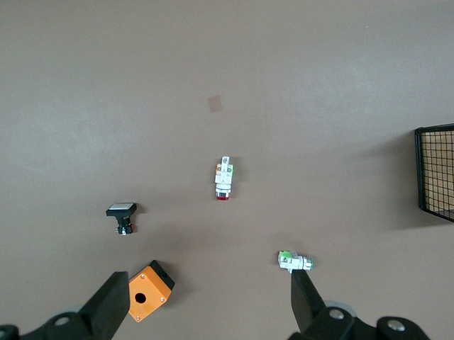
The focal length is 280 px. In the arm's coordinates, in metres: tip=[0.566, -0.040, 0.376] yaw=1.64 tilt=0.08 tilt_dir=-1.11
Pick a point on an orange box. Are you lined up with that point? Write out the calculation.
Orange box: at (150, 290)
Spot straight below the gripper: (239, 181)
Gap right in the image ≈ -0.168 m
Gap up in the image ≈ -0.198 m
Image right, in the arm's axes = (cos(yaw), sin(yaw)) = (cos(1.64), sin(1.64)) = (-0.069, 0.998)
Image up, in the arm's axes = (-sin(yaw), cos(yaw)) = (-0.998, -0.069)
Move = gap right × image right + gap up × image up = -0.168 × (-0.069, 0.998) + (-0.198) × (-0.998, -0.069) = (0.209, -0.154) m
Goal = tip + move = (0.566, -0.040) + (0.209, -0.154) = (0.775, -0.194) m
Distance to move = √(0.209² + (-0.154)²) = 0.260 m
Lined up (within 0.02 m)? 0.260 ≥ 0.02, so no
